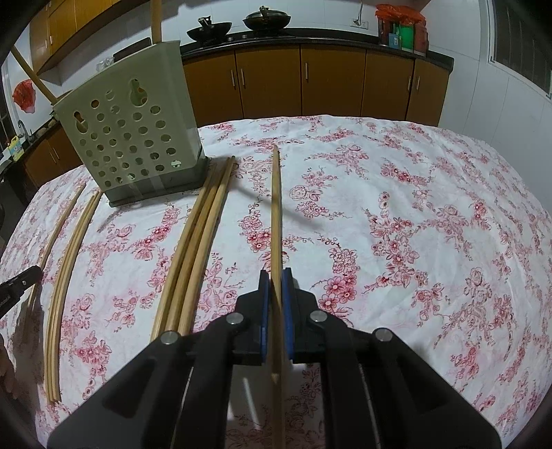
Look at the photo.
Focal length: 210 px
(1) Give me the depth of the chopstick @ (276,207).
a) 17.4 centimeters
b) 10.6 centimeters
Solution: a
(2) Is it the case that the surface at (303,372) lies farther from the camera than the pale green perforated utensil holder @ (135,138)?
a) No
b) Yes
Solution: a
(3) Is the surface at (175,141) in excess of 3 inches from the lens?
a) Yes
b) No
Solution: a
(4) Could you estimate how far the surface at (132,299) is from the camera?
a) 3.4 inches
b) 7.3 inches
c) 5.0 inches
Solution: c
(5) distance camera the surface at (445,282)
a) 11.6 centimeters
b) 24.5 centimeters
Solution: a
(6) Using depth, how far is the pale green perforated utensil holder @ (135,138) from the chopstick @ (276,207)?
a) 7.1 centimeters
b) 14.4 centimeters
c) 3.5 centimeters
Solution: b
